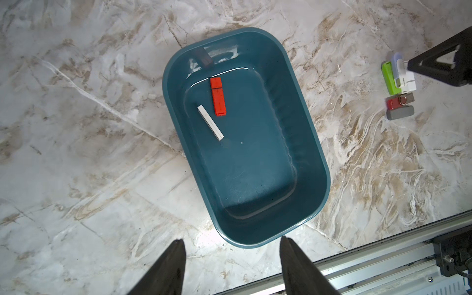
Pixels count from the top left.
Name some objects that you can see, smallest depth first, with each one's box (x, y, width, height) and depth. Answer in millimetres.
1. white plastic object: [198, 105, 26, 36], 242 mm
2. red block: [212, 88, 14, 28], 251 mm
3. red block: [210, 77, 12, 12], 251 mm
4. teal plastic bin: [162, 28, 168, 220], 264 mm
5. green block: [382, 62, 19, 33], 306 mm
6. red block: [387, 96, 20, 14], 306 mm
7. gray block: [386, 105, 28, 15], 311 mm
8. white block: [407, 80, 9, 12], 314 mm

